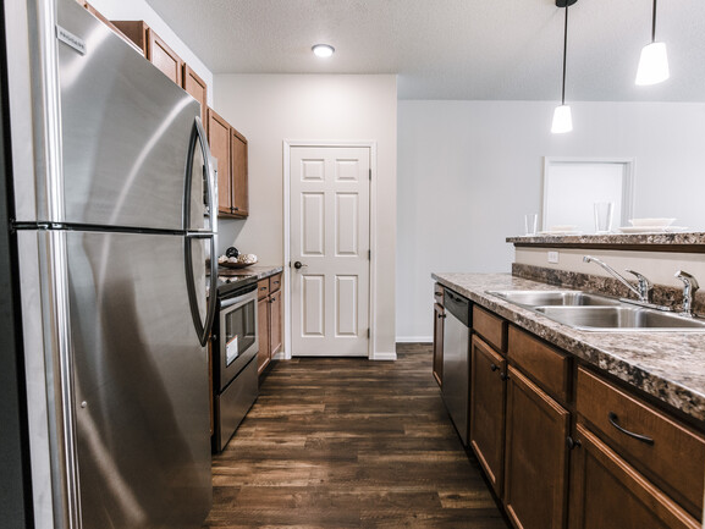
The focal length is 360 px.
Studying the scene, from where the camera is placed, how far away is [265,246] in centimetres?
373

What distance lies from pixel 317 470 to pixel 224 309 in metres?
0.98

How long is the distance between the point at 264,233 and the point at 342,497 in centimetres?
260

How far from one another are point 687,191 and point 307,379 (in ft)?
16.0

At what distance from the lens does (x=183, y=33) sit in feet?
9.75

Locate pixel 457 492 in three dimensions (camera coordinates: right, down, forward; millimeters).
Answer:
(499, 1079, 1706)

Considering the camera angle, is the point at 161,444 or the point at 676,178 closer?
the point at 161,444

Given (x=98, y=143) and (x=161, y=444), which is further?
(x=161, y=444)

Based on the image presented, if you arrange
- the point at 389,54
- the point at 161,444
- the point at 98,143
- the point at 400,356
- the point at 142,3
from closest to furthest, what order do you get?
the point at 98,143 → the point at 161,444 → the point at 142,3 → the point at 389,54 → the point at 400,356

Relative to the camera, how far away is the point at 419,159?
4235 millimetres

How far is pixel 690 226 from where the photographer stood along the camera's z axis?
4.21 metres

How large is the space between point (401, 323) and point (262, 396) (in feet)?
6.55

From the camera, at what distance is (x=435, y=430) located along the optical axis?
89.2 inches

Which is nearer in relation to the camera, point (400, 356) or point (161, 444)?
point (161, 444)

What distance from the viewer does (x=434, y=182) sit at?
424 centimetres

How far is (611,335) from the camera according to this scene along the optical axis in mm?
946

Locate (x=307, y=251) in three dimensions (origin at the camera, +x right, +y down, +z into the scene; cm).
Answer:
(-45, -14, 372)

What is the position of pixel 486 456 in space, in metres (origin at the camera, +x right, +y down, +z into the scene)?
(0.61, 0.87, 1.63)

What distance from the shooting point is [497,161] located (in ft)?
13.9

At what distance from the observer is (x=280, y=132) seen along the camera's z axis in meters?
3.68

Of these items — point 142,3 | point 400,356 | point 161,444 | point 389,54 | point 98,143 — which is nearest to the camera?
point 98,143

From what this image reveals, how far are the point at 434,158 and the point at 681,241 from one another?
10.5ft

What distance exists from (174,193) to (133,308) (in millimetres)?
402
